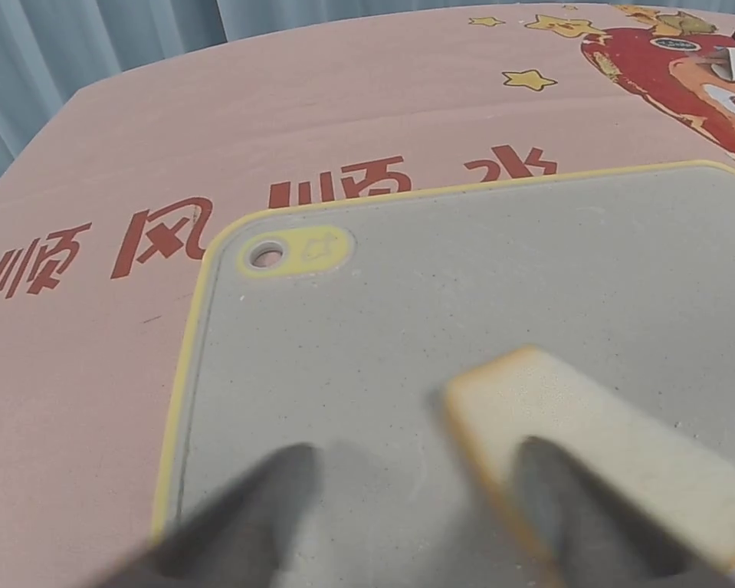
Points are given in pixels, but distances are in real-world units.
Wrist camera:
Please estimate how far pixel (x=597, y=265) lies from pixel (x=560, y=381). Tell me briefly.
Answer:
Close to 51 mm.
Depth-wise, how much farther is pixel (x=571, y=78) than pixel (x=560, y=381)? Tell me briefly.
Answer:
About 135 mm further away.
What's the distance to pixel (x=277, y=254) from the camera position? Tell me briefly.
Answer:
I'd estimate 155 mm.
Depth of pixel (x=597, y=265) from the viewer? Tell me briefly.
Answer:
Maybe 128 mm.
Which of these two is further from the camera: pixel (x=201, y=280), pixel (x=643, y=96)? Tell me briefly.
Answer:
Pixel (x=643, y=96) is further away.
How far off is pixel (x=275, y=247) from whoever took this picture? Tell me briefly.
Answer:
Around 157 mm.
